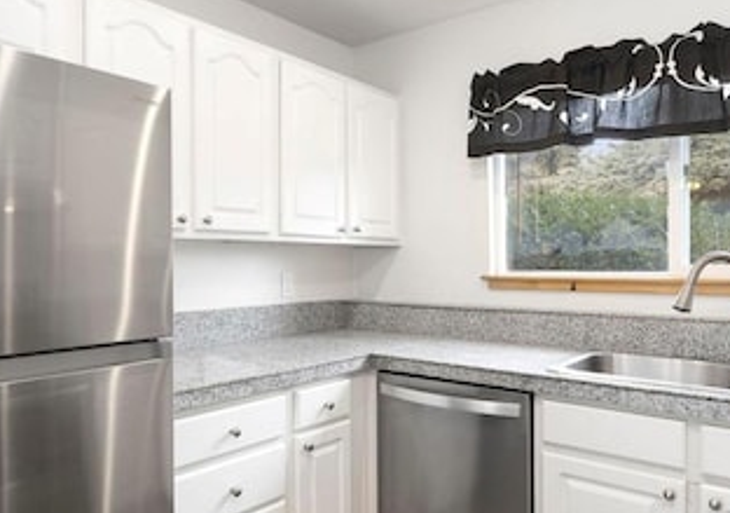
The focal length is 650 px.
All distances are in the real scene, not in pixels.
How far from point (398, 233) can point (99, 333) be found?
1.99m

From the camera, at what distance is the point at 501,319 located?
2.77m

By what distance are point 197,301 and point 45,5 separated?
119cm

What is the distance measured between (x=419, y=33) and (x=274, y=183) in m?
1.21

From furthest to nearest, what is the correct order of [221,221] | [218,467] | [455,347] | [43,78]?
[455,347], [221,221], [218,467], [43,78]

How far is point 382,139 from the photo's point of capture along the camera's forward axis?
305 cm

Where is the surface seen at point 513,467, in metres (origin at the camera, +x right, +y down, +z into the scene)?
(0.46, 0.67, 2.06)

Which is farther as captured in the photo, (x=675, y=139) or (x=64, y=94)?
(x=675, y=139)

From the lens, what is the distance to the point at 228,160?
223cm

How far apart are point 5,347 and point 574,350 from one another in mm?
2060

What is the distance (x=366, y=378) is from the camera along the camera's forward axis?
7.88 ft

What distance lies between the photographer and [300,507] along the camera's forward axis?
2.10 m

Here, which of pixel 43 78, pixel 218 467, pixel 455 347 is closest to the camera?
pixel 43 78

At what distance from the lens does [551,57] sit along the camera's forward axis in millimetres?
2760

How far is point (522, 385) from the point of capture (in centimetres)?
207

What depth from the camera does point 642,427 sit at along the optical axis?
186 centimetres

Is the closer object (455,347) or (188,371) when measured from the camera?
(188,371)

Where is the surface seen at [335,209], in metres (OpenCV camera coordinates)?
(-0.14, -0.19, 2.73)

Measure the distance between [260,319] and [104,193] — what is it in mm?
1501

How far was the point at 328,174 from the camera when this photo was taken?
8.84 feet

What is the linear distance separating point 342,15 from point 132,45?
1.29 m

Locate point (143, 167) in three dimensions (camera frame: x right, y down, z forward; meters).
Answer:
(-0.50, -0.19, 1.41)

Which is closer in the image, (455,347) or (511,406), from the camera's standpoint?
(511,406)
